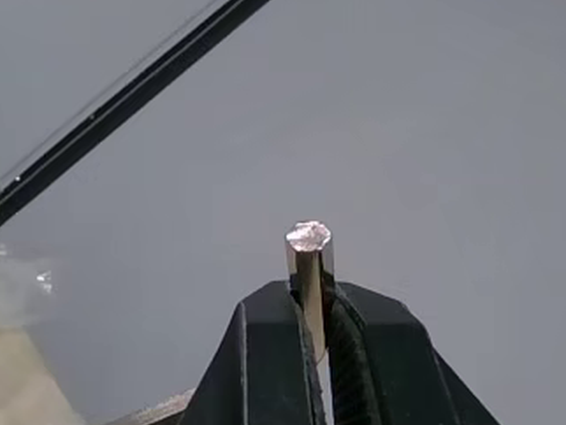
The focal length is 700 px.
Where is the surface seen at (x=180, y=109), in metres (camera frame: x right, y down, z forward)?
(-0.123, -0.123, 0.836)

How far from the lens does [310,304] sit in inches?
3.82

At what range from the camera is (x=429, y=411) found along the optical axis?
2.68 inches

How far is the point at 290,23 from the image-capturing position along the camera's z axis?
836 millimetres

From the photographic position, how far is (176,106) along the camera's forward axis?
83.7 centimetres

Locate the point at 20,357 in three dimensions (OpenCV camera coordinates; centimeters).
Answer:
(-23.1, 12.8, 58.4)

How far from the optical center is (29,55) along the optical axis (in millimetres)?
833

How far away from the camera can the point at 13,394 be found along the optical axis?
1.714 ft

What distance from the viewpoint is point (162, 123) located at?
0.83 m

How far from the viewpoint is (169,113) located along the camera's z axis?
2.743ft

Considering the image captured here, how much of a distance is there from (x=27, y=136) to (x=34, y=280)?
314 millimetres

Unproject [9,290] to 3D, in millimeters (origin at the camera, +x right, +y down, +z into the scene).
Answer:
(-217, 62, 528)

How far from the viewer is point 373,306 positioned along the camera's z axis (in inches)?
3.41
